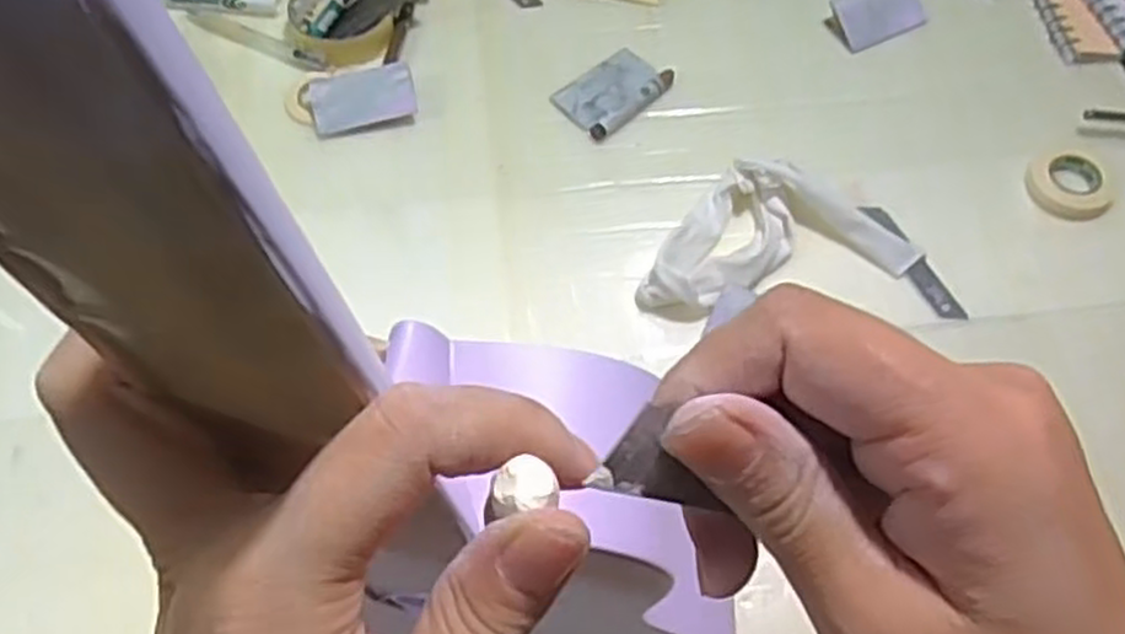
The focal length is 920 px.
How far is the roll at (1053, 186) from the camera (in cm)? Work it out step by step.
Edge pixels: (1025, 187), (1113, 187)
Physical size: about 6.0 cm
Apparent size = 1113 - 1025 = 88 px
Depth = focal length * physical size / apparent size = 920 * 6.0 / 88 = 62.7 cm
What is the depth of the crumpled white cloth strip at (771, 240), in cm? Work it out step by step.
Edge pixels: (635, 296), (922, 251)
Physical size: about 18.9 cm
Apparent size = sqrt((922 - 635)^2 + (296 - 251)^2) = 291 px
Depth = focal length * physical size / apparent size = 920 * 18.9 / 291 = 59.8 cm
